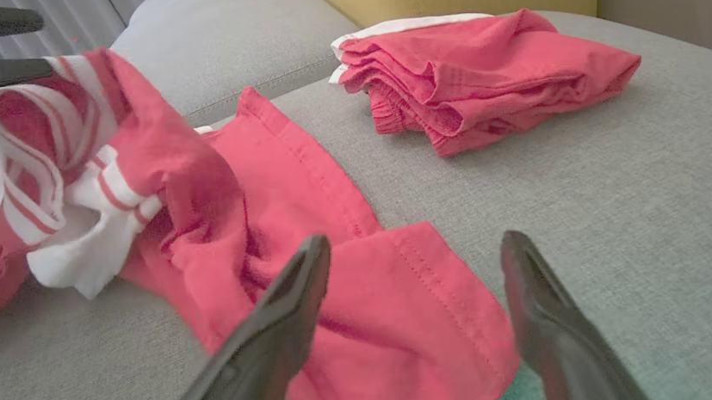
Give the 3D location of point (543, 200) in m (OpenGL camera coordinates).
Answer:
(0.091, 0.000, -0.196)

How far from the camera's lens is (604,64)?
0.224 meters

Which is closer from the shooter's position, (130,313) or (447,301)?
(447,301)

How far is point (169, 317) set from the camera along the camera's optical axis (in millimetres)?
214

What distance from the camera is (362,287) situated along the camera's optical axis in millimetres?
157

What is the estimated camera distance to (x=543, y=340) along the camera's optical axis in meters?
0.074

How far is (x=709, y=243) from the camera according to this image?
153mm

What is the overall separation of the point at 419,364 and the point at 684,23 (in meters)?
0.594

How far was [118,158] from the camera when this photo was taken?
0.226 m

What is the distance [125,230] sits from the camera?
0.728 ft

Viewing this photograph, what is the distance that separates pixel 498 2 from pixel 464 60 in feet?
1.196

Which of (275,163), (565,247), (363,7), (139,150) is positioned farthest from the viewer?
(363,7)

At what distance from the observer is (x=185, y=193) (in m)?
0.214

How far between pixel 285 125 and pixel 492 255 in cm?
20.1

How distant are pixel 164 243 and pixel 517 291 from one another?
0.606 feet

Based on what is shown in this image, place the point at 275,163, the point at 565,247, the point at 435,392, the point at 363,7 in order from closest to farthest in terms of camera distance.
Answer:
the point at 435,392 < the point at 565,247 < the point at 275,163 < the point at 363,7

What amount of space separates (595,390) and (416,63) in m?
0.200

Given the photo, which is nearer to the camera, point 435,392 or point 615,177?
point 435,392

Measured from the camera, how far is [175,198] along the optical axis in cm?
21.2

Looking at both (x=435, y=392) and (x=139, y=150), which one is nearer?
(x=435, y=392)

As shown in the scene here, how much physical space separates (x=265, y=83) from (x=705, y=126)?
1.732 ft

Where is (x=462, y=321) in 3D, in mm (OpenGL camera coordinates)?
(37, -43, -143)

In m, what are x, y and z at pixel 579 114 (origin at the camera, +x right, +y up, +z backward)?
(0.133, 0.051, -0.240)
